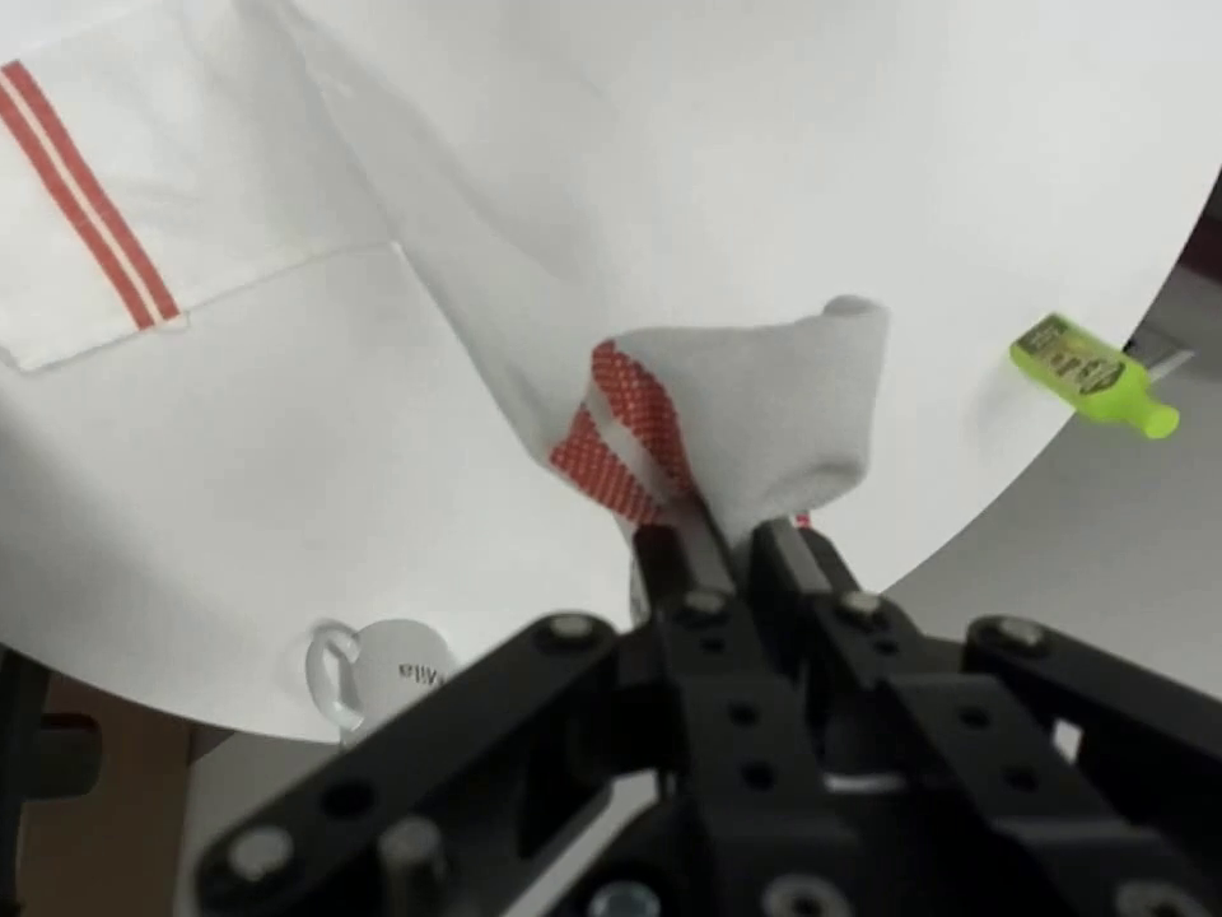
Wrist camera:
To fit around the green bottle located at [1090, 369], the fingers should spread 4.8 cm.
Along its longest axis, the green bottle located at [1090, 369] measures 11.6 cm.
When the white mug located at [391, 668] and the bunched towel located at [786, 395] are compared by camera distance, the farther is the white mug.
